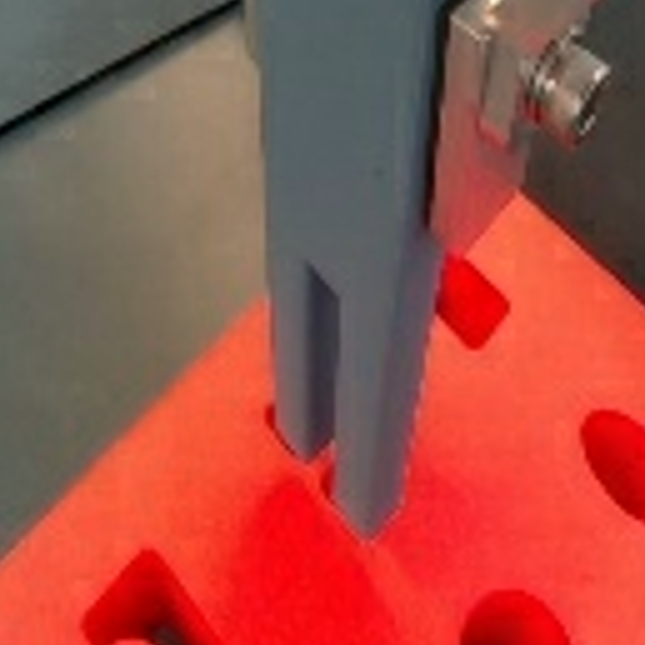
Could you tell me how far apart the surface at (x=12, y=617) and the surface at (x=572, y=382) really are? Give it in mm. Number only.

188

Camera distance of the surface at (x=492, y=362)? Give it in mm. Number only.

275

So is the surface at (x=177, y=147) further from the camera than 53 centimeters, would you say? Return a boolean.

false

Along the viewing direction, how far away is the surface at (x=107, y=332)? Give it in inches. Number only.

12.7

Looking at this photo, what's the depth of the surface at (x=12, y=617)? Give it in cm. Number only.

22.3

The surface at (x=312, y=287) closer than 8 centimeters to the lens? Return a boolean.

false

